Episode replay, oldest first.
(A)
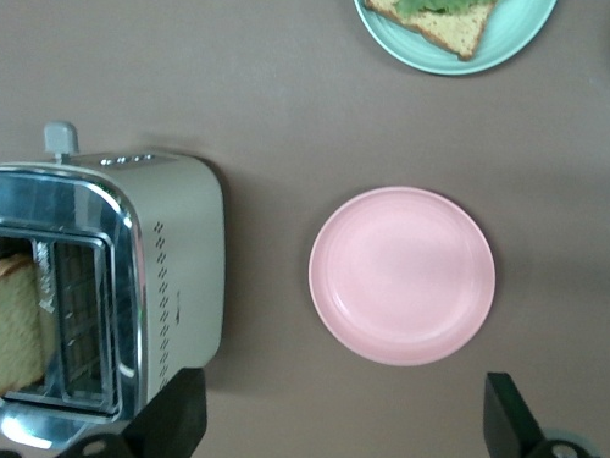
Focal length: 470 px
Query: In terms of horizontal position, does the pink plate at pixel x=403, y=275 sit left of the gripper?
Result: no
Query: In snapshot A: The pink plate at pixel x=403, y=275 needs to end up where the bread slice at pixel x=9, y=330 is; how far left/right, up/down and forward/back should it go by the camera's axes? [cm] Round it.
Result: left by 32 / down by 3 / back by 15
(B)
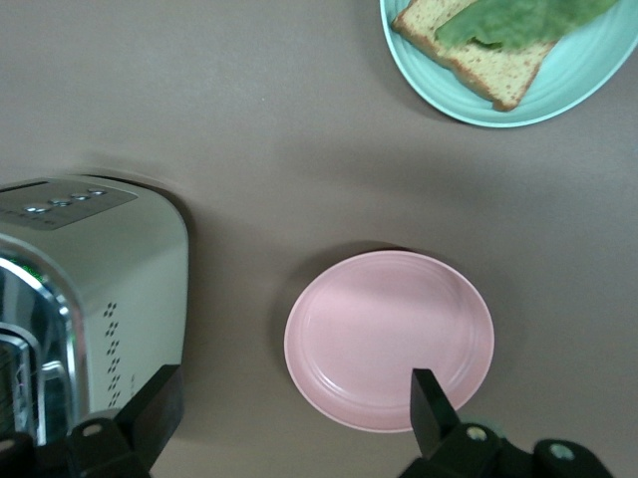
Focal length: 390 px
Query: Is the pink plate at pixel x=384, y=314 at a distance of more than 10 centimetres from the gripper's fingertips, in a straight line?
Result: yes
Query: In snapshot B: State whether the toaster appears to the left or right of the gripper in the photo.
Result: left
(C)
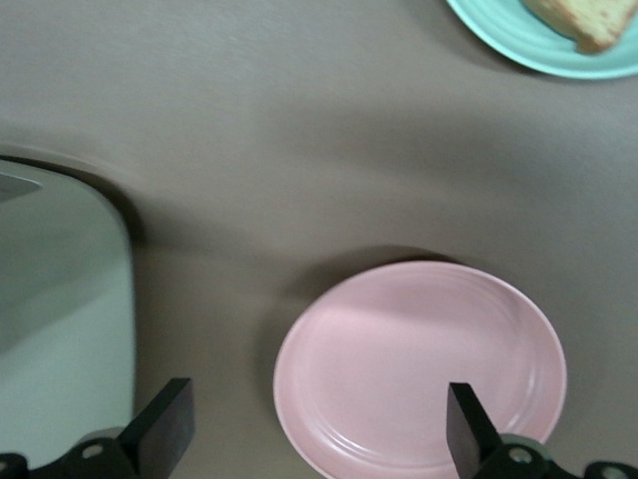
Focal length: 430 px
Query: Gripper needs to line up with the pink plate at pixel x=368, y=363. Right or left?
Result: right
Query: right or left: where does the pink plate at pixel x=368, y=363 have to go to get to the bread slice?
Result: right
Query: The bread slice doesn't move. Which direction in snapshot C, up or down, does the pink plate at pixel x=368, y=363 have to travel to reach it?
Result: up
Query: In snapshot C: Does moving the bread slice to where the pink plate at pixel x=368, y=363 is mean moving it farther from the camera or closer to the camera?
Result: farther
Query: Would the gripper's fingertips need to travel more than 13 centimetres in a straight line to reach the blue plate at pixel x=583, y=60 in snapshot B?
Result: yes
